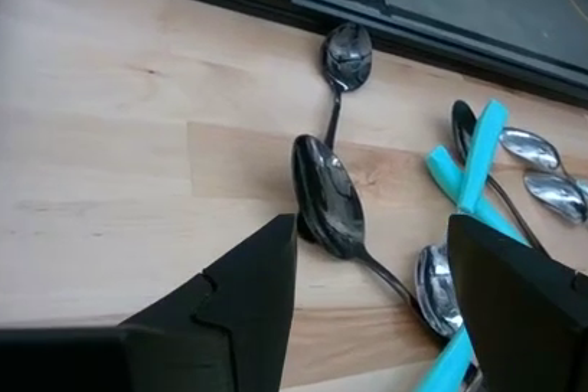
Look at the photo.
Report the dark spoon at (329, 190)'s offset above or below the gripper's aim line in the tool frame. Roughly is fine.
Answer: 0.04 m down.
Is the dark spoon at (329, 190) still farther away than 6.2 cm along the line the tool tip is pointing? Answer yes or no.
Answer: Yes.
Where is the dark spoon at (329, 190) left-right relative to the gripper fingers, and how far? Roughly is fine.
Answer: 0.01 m to the left.
